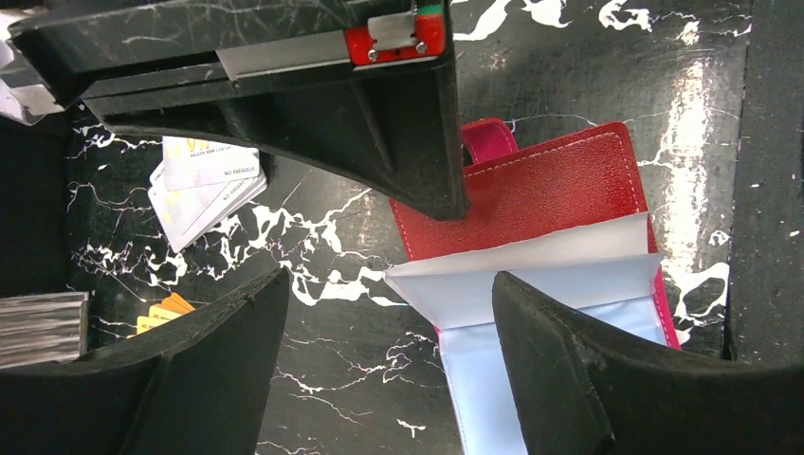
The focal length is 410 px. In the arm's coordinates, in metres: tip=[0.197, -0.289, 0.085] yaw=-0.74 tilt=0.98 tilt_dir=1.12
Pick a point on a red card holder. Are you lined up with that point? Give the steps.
Red card holder: at (551, 187)
Where the gripper would land if lowered straight down: (420, 274)
Error right in the image ≈ 0.055 m
Error up in the image ≈ 0.038 m
Image right, in the arm's axes = (cos(yaw), sin(yaw)) = (cos(-0.74), sin(-0.74)) = (0.738, -0.674)
Image up, in the arm's axes = (-sin(yaw), cos(yaw)) = (0.674, 0.738)
Move = error right × image right + error up × image up = 0.055 × (0.738, -0.674) + 0.038 × (0.674, 0.738) = (0.066, -0.009) m
Goal = tip + move = (0.197, -0.289) + (0.066, -0.009) = (0.263, -0.298) m
Distance to move = √(0.066² + (-0.009)²) = 0.067 m
Lined up (within 0.02 m)? 0.067 ≥ 0.02, so no
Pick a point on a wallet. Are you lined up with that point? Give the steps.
Wallet: at (554, 227)
Where the gripper would land if lowered straight down: (420, 274)
Error right in the image ≈ 0.056 m
Error up in the image ≈ 0.020 m
Image right, in the arm's axes = (cos(yaw), sin(yaw)) = (cos(-0.74), sin(-0.74)) = (0.738, -0.674)
Image up, in the arm's axes = (-sin(yaw), cos(yaw)) = (0.674, 0.738)
Move = error right × image right + error up × image up = 0.056 × (0.738, -0.674) + 0.020 × (0.674, 0.738) = (0.055, -0.023) m
Goal = tip + move = (0.197, -0.289) + (0.055, -0.023) = (0.252, -0.312) m
Distance to move = √(0.055² + (-0.023)²) = 0.060 m
Lined up (within 0.02 m)? 0.060 ≥ 0.02, so no
